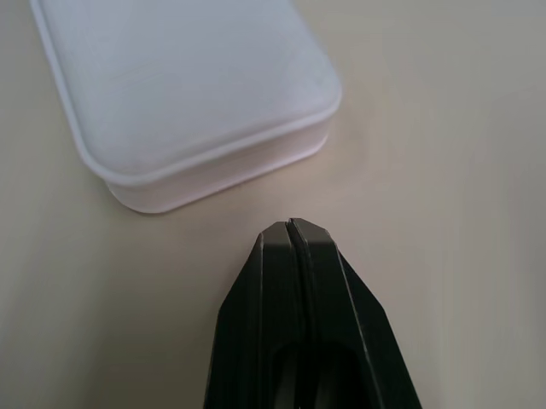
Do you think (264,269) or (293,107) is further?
(293,107)

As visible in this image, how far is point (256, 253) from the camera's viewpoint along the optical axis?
0.072 metres

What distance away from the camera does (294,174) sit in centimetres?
11.5

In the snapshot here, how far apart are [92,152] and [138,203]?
19 mm

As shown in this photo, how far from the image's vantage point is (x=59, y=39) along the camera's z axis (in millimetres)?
101

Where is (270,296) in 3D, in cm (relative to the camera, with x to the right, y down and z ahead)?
(0.1, 1.7, 6.1)

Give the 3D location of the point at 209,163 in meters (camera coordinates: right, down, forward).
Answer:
(-0.016, -0.011, 0.090)

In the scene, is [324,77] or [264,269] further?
[324,77]

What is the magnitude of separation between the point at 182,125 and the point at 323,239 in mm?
47

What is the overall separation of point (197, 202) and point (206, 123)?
2.8 cm

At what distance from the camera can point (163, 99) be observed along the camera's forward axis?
0.300 feet

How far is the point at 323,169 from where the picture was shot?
116 mm

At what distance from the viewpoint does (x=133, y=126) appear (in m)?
0.087

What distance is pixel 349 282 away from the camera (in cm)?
6.6

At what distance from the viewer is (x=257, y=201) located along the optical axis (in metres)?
0.109

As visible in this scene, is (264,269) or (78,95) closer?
(264,269)

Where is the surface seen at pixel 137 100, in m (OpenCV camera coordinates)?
(-0.035, -0.028, 0.091)

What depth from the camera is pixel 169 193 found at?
0.310 ft

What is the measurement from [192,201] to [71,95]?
0.147ft

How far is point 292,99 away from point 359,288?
0.056 m
